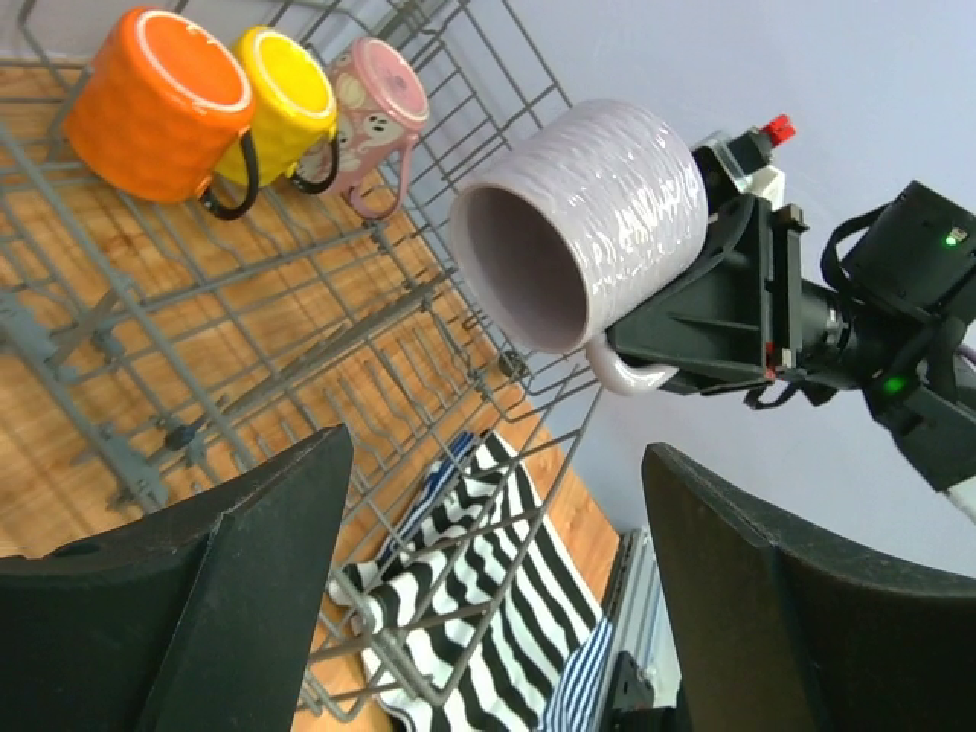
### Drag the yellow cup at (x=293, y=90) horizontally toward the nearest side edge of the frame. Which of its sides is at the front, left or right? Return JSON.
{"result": "left"}

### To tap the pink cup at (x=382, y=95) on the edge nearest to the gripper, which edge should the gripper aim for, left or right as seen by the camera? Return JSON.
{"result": "right"}

